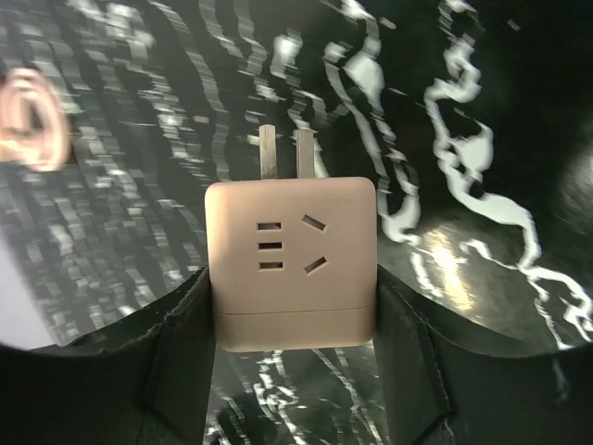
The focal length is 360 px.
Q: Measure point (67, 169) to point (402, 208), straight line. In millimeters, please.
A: 364 mm
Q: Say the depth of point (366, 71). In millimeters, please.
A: 172 mm
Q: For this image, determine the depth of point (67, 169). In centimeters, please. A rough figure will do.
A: 38 cm
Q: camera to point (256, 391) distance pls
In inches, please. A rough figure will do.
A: 12 in
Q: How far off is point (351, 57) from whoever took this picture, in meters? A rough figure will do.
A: 0.17 m
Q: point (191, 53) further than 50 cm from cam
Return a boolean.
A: False
